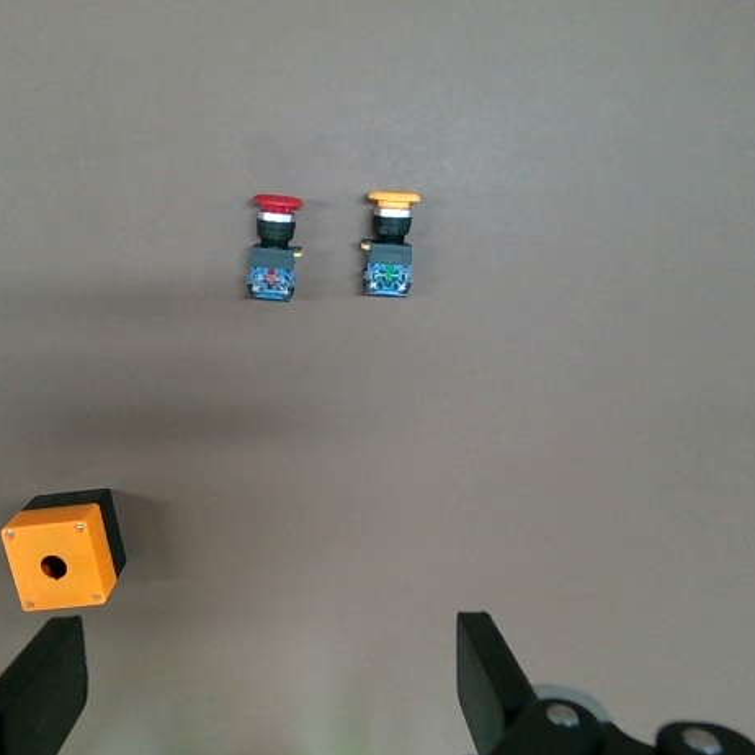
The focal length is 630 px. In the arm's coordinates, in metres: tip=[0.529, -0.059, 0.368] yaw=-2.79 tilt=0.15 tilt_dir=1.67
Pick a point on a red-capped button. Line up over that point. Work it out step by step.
Red-capped button: pixel (275, 250)
Spot straight below the gripper: (311, 349)
Offset right in the image ≈ -0.025 m
Offset up in the image ≈ 0.082 m
Image right, in the arm's axes = (cos(yaw), sin(yaw)) = (cos(-2.79), sin(-2.79)) = (-0.939, -0.344)
Image up, in the arm's axes = (-sin(yaw), cos(yaw)) = (0.344, -0.939)
Move = offset right · image right + offset up · image up = -0.025 · (-0.939, -0.344) + 0.082 · (0.344, -0.939) = (0.052, -0.068) m
Goal = tip + move = (0.529, -0.059) + (0.052, -0.068) = (0.581, -0.127) m
Length of the move = √(0.052² + (-0.068)²) = 0.086 m
Lined up to begin with (within 0.02 m)? 0.086 ≥ 0.02, so no
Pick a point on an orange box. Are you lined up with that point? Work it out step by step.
Orange box: pixel (61, 553)
Spot straight below the gripper: (311, 349)
Offset right in the image ≈ -0.203 m
Offset up in the image ≈ -0.152 m
Image right, in the arm's axes = (cos(yaw), sin(yaw)) = (cos(-2.79), sin(-2.79)) = (-0.939, -0.344)
Image up, in the arm's axes = (-sin(yaw), cos(yaw)) = (0.344, -0.939)
Move = offset right · image right + offset up · image up = -0.203 · (-0.939, -0.344) + (-0.152) · (0.344, -0.939) = (0.138, 0.213) m
Goal = tip + move = (0.529, -0.059) + (0.138, 0.213) = (0.667, 0.154) m
Length of the move = √(0.138² + 0.213²) = 0.254 m
Lined up (within 0.02 m)? 0.254 ≥ 0.02, so no
